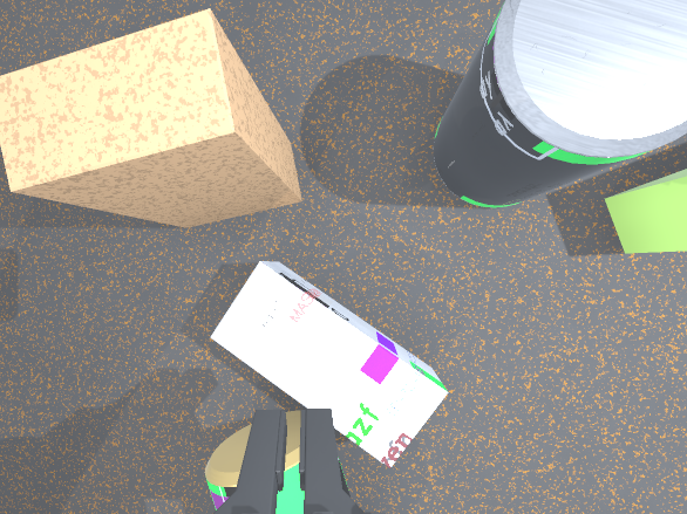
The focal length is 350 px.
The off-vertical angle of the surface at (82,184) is 0°.
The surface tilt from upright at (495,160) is 0°.
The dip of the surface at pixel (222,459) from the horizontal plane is 90°.
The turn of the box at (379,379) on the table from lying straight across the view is 34°.
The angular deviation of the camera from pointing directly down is 3°.
